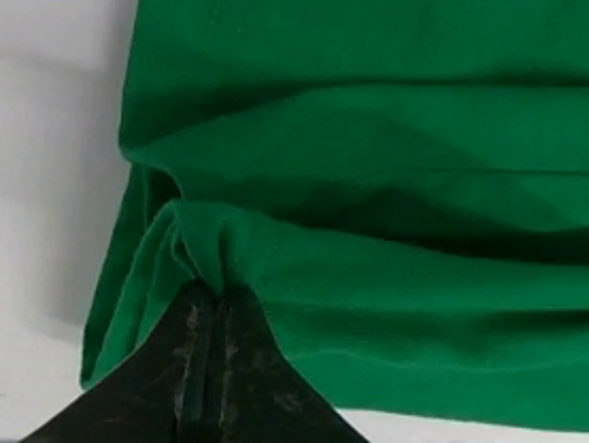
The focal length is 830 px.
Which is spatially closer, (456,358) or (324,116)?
(324,116)

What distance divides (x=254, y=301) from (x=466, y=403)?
0.131 metres

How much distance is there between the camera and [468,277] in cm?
20.1

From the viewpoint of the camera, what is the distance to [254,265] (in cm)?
17.4

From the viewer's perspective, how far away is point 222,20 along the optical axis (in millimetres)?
167

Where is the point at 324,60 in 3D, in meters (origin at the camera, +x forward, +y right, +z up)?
(0.177, 0.006, 0.034)

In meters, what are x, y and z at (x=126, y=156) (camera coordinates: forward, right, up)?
(0.177, -0.036, 0.014)

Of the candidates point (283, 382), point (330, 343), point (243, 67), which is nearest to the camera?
point (283, 382)

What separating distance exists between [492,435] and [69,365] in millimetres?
137

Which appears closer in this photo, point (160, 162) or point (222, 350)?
point (222, 350)

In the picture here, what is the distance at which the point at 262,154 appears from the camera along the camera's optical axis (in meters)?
0.179

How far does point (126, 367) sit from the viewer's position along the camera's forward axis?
3.99 inches

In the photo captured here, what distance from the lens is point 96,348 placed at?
0.684 feet

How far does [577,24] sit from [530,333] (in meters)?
0.079

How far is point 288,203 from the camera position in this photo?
0.618 feet

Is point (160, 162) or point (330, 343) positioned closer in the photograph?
point (160, 162)

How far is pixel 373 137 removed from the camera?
0.186 meters

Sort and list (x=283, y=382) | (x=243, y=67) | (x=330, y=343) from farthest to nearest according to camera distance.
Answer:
(x=330, y=343) → (x=243, y=67) → (x=283, y=382)

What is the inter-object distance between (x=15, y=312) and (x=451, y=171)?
112mm

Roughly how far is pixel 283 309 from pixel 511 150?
6.4cm

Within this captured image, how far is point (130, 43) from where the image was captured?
0.174 meters

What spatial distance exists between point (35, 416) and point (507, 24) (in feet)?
0.517

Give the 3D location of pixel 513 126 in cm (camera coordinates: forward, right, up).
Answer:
(19.0, 4.9, 2.1)
